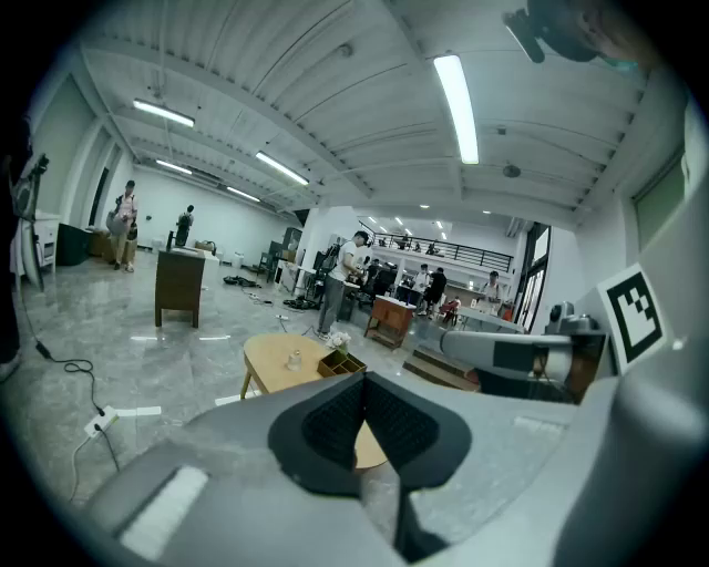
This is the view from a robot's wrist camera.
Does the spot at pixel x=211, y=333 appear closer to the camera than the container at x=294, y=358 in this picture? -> no
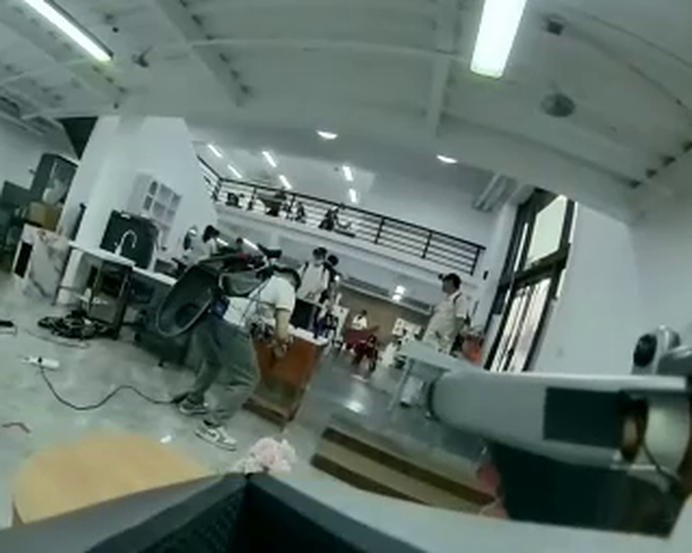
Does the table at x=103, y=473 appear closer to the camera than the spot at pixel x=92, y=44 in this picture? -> yes
